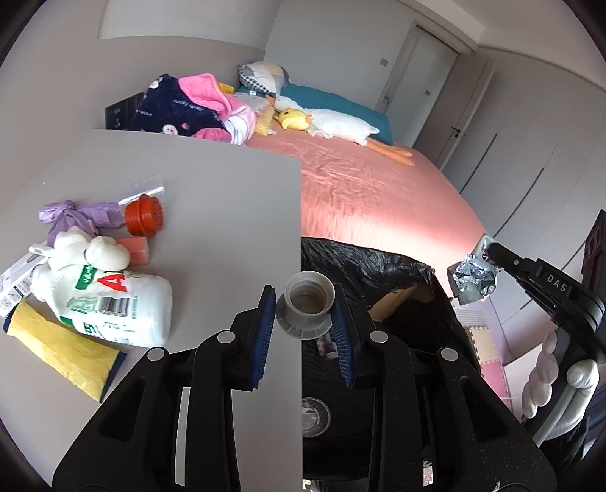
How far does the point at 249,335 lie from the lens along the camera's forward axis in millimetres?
79

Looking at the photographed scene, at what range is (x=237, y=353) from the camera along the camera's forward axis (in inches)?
2.81

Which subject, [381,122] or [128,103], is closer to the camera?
[128,103]

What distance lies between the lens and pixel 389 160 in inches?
59.58

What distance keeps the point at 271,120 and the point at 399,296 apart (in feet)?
4.404

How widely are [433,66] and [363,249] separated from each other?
4522mm

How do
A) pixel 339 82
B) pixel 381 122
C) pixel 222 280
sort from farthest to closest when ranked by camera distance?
pixel 339 82, pixel 381 122, pixel 222 280

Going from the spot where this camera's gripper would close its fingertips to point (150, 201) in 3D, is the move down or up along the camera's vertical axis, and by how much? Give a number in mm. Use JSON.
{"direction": "up", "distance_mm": 72}

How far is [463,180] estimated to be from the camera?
2.169 metres

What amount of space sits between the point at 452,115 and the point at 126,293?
128.50 inches

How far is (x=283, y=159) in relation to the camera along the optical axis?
0.406 metres

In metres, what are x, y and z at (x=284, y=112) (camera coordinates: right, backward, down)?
(-0.126, -1.344, -0.829)

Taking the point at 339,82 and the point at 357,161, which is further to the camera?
the point at 339,82

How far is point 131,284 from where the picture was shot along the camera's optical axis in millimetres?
129

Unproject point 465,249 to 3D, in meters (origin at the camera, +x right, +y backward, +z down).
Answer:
(0.846, -1.018, 0.047)

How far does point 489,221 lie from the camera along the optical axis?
176.2cm

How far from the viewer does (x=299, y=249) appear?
0.861 ft

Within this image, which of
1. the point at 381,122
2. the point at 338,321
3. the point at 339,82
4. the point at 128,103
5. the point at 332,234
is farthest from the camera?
the point at 339,82

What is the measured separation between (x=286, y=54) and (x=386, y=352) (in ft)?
9.914

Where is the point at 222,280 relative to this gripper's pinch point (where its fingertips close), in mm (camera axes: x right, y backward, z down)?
(-74, -74, 1)

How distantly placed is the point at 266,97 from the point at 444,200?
4.772 ft

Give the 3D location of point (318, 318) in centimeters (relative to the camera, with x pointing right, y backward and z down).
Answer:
(0.7, -10.3, 3.5)

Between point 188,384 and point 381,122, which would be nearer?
point 188,384

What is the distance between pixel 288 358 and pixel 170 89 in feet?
2.079

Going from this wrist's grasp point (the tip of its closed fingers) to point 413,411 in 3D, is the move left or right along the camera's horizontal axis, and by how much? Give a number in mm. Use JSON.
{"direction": "right", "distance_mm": 28}

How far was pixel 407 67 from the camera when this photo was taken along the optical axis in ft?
9.636

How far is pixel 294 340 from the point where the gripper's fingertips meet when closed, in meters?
0.074
